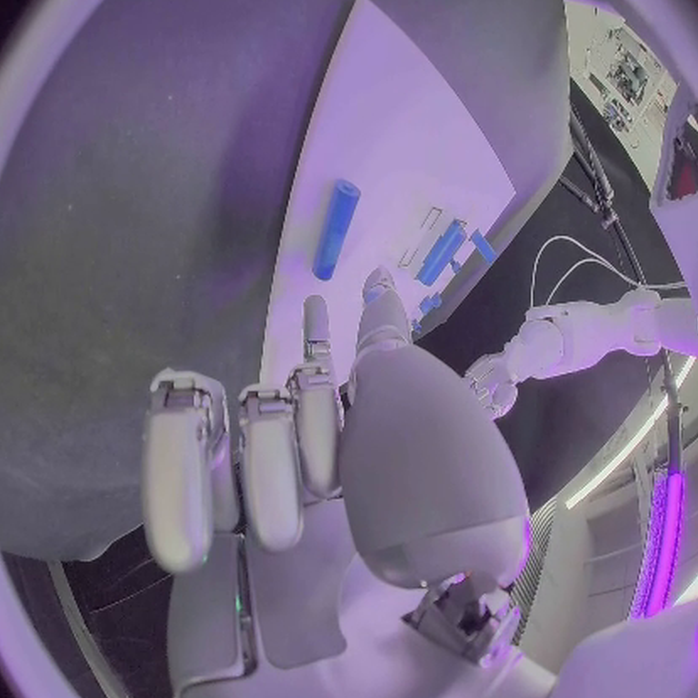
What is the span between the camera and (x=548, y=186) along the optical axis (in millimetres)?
422

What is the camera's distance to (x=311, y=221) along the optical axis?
4.63 inches

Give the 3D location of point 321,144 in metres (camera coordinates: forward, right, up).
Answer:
(0.087, -0.013, 0.074)

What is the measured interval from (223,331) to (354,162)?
0.368 feet

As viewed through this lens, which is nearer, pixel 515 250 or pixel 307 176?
pixel 307 176

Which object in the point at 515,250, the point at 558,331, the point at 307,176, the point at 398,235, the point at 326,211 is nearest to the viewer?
the point at 307,176

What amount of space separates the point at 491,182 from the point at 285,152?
25.1 centimetres

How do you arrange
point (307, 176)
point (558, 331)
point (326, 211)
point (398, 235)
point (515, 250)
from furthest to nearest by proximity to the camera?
point (515, 250) > point (558, 331) > point (398, 235) > point (326, 211) > point (307, 176)

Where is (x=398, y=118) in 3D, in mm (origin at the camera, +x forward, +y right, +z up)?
(97, 25, 99)

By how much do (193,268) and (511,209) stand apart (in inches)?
20.24

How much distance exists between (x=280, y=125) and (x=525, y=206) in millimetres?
587

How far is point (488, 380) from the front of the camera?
1.355ft

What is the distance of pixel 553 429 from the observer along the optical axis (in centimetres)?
77.3

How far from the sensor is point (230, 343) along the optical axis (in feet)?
0.482

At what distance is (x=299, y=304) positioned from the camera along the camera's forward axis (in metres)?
0.167

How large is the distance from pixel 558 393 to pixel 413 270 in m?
1.028

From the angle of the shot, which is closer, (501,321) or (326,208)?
(326,208)

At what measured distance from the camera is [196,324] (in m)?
0.115

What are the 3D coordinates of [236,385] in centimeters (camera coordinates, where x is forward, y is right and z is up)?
(18.7, -9.9, -2.5)

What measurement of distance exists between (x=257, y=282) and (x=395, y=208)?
104mm

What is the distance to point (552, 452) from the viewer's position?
2.606ft

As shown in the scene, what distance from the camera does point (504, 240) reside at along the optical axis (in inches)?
20.28

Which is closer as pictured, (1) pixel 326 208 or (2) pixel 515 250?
(1) pixel 326 208
